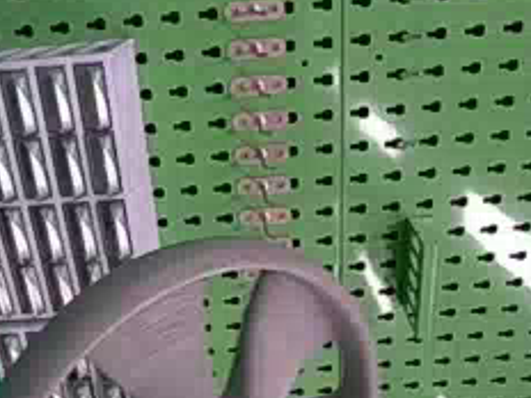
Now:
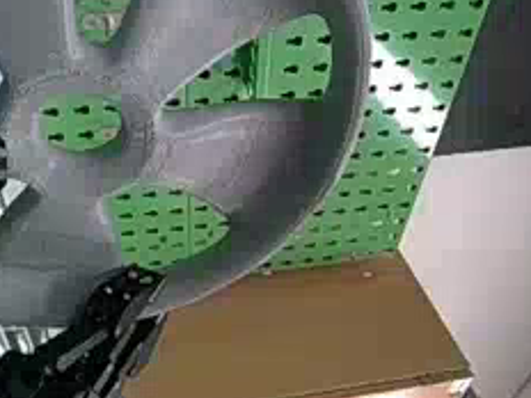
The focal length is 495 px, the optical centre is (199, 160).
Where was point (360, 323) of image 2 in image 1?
out of view
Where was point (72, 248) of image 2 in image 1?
out of view
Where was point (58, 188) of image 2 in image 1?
out of view
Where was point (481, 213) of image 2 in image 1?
out of view
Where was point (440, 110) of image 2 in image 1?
out of view
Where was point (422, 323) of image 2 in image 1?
out of view
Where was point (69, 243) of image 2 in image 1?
out of view
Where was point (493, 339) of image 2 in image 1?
out of view
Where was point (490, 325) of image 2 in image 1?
out of view
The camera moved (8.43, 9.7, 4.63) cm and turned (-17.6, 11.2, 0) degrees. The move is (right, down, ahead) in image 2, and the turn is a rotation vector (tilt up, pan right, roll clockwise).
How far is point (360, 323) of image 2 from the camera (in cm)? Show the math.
Same point in image 1: out of view, so can't triangulate
Depth ~ 106.1 cm
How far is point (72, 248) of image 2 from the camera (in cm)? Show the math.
Same point in image 1: out of view, so can't triangulate
Depth ~ 29.4 cm
